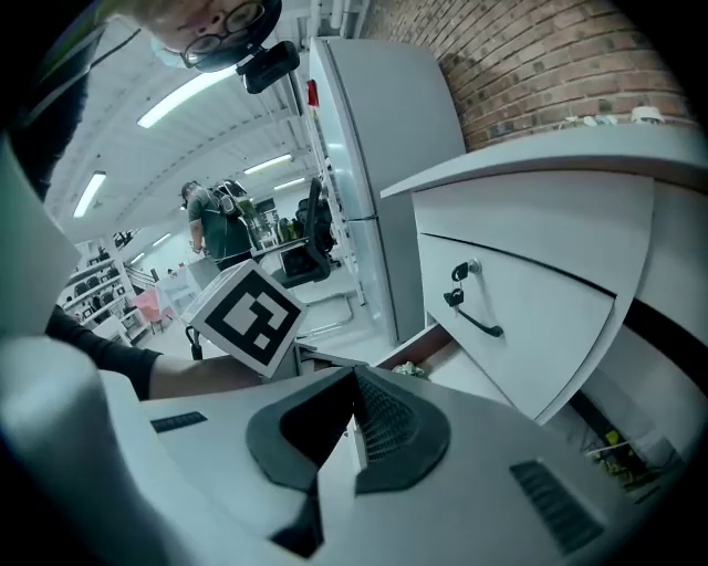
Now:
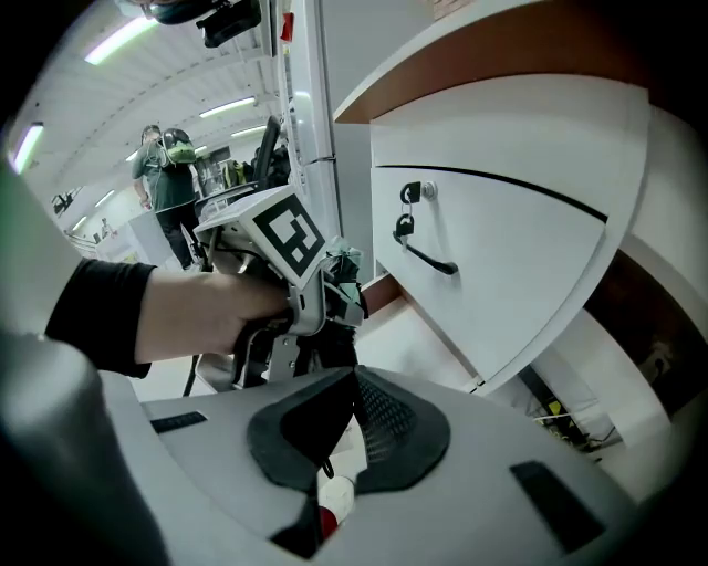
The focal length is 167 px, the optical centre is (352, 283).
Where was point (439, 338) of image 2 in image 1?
[492, 384]
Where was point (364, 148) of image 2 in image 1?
[402, 203]
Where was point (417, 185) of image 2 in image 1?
[465, 265]
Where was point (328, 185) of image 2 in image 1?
[373, 240]
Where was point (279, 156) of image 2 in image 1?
[320, 207]
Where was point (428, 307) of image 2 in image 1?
[479, 360]
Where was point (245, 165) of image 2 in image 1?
[294, 221]
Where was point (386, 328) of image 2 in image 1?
[440, 375]
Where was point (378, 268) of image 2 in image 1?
[429, 318]
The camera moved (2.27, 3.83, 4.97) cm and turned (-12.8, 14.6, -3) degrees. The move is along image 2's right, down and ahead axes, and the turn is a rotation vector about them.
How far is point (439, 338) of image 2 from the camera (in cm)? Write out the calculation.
Same point in image 1: (492, 384)
Lens distortion: too large to triangulate
Estimated depth ≈ 33.8 cm
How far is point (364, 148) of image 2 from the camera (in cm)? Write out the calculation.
Same point in image 1: (402, 203)
Lens distortion: too large to triangulate
Estimated depth ≈ 47.2 cm
